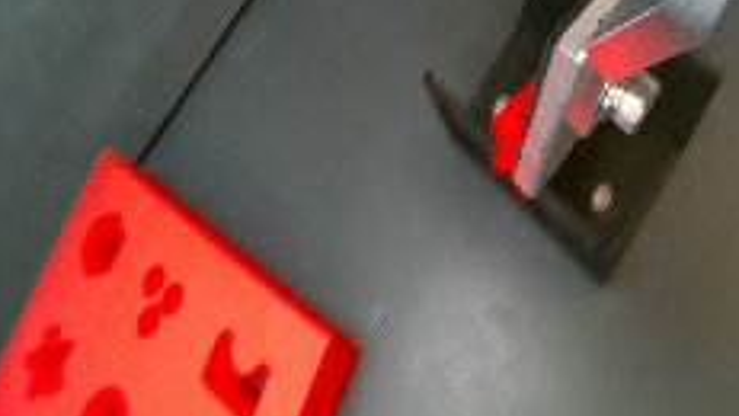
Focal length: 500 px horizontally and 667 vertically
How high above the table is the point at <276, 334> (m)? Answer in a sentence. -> Relative to the table, the height of the point at <276, 334> is 0.05m.
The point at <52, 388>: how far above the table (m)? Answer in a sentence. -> Measured up from the table, the point at <52, 388> is at 0.05m.
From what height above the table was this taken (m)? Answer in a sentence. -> The lens's height over the table is 0.32m.
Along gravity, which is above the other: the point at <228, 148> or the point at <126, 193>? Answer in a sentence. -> Of the point at <228, 148> and the point at <126, 193>, the point at <126, 193> is higher.
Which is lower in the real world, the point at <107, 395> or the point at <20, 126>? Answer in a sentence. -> Of the point at <107, 395> and the point at <20, 126>, the point at <107, 395> is lower.
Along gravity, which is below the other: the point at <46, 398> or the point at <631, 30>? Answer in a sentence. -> The one that's lower is the point at <46, 398>.
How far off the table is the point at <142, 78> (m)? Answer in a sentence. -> The point at <142, 78> is 0.03m above the table.
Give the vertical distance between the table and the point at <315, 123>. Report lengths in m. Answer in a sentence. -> The point at <315, 123> is 0.00m above the table.
